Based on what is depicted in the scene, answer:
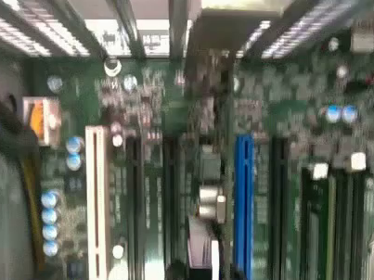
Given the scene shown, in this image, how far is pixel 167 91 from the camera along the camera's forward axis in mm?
251

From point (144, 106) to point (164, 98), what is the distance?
1.5 cm

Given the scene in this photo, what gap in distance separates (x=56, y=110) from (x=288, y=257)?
0.189m

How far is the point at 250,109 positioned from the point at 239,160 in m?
0.037

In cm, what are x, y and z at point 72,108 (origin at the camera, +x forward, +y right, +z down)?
(24.8, -7.7, -2.1)

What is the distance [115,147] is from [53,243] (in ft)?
0.251

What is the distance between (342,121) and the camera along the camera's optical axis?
255 millimetres

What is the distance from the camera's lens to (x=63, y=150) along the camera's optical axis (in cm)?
24.5

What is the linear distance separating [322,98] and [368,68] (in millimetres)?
37

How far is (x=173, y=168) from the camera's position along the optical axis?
0.821 feet

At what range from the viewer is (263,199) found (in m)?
0.251

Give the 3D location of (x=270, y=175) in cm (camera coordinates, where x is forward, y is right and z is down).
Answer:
(25.1, 5.8, 2.4)

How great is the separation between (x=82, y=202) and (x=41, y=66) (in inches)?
3.73

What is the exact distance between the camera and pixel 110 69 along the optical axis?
0.249m

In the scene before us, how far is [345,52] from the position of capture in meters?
0.246

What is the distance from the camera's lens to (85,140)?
24.2 cm

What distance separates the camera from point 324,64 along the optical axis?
249 mm

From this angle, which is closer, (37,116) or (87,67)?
(37,116)

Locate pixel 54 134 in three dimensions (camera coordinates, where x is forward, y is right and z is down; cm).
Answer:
(24.1, -8.7, -0.3)

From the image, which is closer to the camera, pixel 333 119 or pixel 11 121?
pixel 11 121

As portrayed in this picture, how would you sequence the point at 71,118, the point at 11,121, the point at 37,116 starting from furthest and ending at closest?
the point at 71,118 → the point at 37,116 → the point at 11,121

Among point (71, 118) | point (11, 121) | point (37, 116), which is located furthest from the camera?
point (71, 118)

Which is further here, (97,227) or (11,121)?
(97,227)
